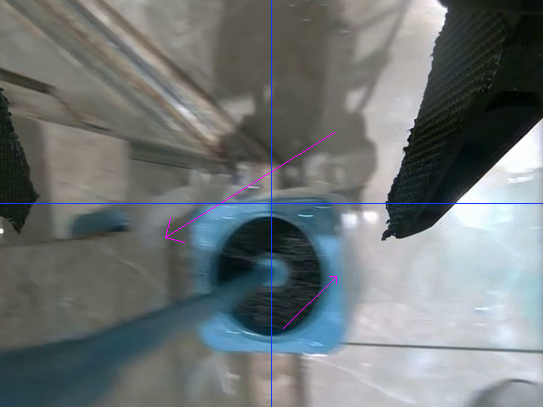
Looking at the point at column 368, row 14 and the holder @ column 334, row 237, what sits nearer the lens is the holder @ column 334, row 237.
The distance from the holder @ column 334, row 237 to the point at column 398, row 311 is 8 inches.
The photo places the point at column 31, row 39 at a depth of 16 inches.
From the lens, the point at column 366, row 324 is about 18 inches away.
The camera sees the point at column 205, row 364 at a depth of 20 inches.
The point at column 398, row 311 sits 18 inches from the camera.
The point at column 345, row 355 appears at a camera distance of 18 inches.
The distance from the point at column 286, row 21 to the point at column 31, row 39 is 9 inches.
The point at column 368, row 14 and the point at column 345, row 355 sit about 13 inches from each other.
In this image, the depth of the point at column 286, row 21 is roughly 17 inches.
